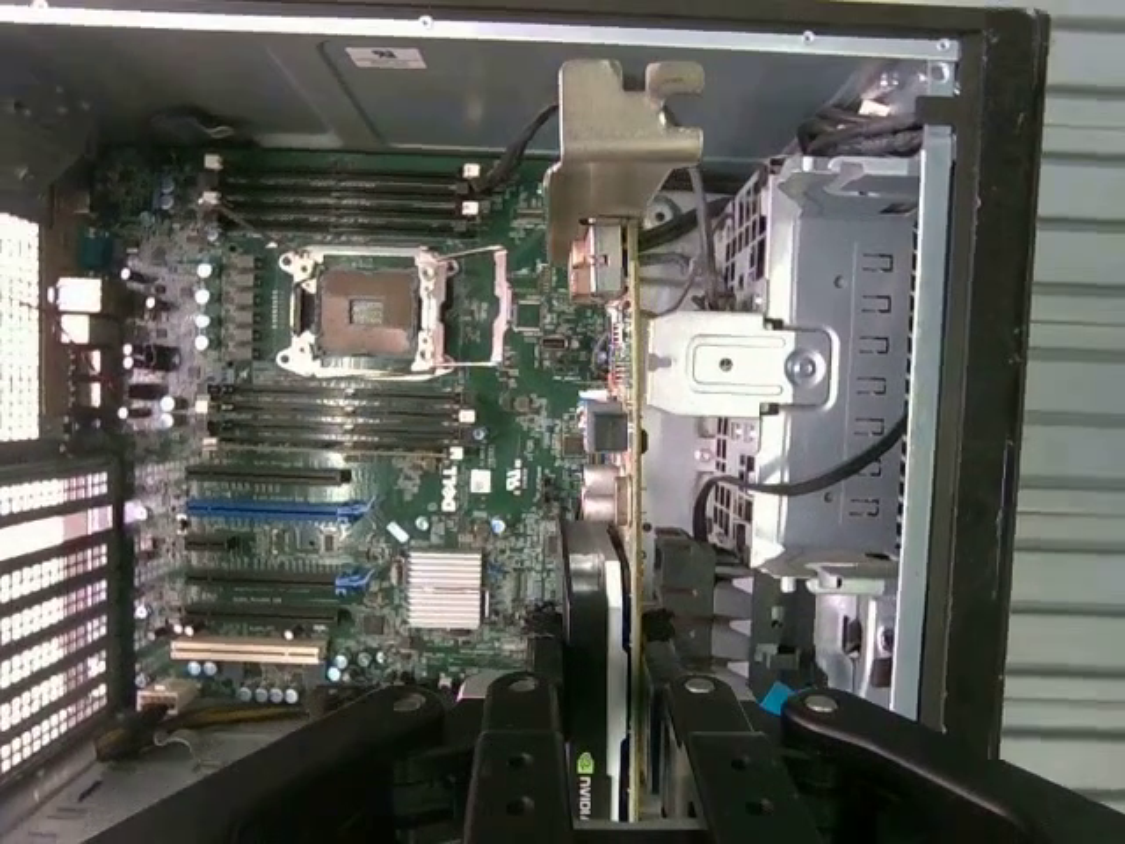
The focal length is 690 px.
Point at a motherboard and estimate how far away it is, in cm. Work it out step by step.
Pixel: (361, 352)
Edges: (346, 155), (346, 683)
Span in the image = 683 - 155 = 528 px
True span ≈ 30.3 cm
Distance = focal length · true span / span in the image = 690 · 30.3 / 528 = 39.6 cm
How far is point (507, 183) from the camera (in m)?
0.393
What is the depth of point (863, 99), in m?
0.306
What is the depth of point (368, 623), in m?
0.404
